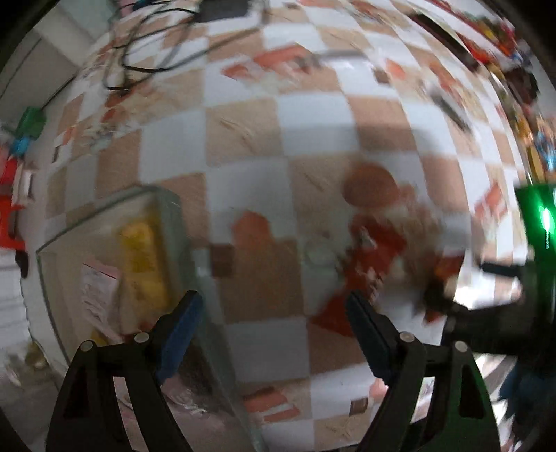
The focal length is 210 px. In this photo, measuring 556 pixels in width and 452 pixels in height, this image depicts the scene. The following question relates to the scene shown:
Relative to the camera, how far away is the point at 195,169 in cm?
18.2

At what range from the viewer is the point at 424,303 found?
179 mm

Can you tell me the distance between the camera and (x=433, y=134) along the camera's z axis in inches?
7.04

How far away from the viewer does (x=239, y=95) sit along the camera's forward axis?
181 mm

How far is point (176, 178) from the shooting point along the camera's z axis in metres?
0.182

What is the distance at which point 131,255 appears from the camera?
0.554 feet

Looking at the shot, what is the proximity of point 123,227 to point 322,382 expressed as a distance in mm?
249

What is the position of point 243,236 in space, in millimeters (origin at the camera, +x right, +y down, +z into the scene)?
(-26, -1, 181)

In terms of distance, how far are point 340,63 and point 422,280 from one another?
10.10 inches

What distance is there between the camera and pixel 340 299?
180 millimetres

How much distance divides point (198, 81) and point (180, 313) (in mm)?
233

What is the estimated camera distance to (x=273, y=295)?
180mm

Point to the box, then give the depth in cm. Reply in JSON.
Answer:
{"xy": [174, 223], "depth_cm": 18.0}

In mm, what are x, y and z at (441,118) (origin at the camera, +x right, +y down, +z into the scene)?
(211, -150, 178)

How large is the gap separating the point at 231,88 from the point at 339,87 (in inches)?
4.48
